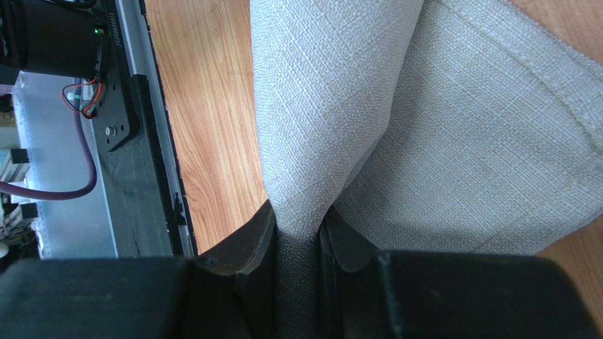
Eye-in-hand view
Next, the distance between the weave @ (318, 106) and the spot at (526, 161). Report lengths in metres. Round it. 0.07 metres.
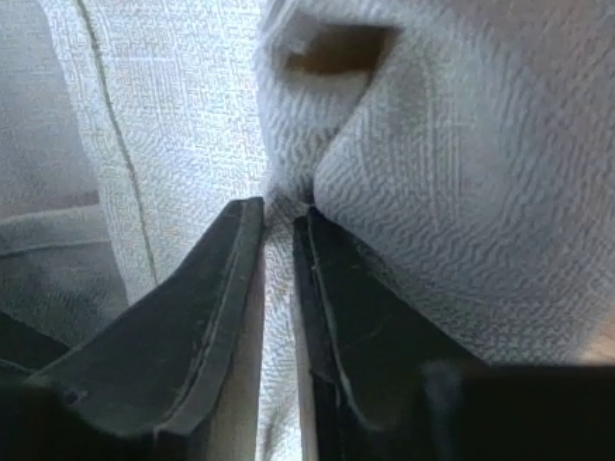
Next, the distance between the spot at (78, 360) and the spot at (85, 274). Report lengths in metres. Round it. 0.14 metres.
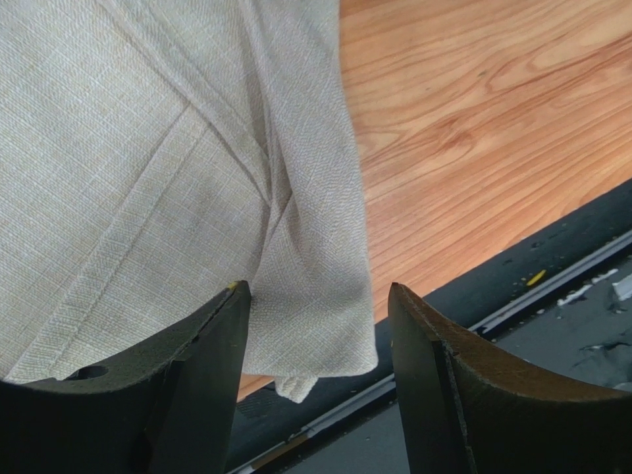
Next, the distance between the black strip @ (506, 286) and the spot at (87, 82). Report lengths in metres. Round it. 0.21 metres.
